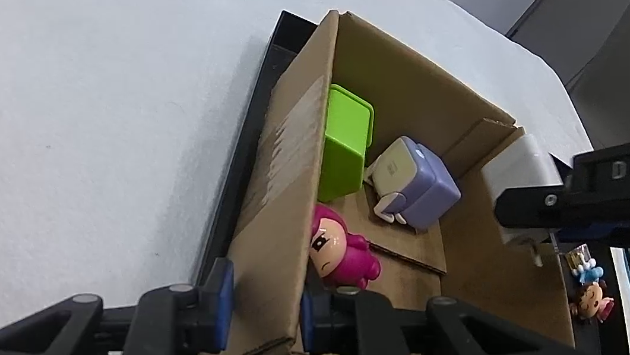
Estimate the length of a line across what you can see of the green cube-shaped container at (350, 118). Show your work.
Actual size ≈ 6.1 cm
Edges: (341, 196), (352, 94)
Size in the image = sqrt((352 - 341)^2 + (196 - 94)^2) = 103 px
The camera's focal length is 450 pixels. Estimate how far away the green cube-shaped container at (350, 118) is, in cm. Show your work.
Distance = focal length * actual size / size in the image = 450 * 6.1 / 103 = 26.7 cm
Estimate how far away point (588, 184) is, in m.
0.120
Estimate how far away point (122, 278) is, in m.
0.201
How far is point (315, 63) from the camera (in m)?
0.209
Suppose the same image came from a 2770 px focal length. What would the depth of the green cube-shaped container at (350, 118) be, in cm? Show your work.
Distance = focal length * actual size / size in the image = 2770 * 6.1 / 103 = 164.0 cm
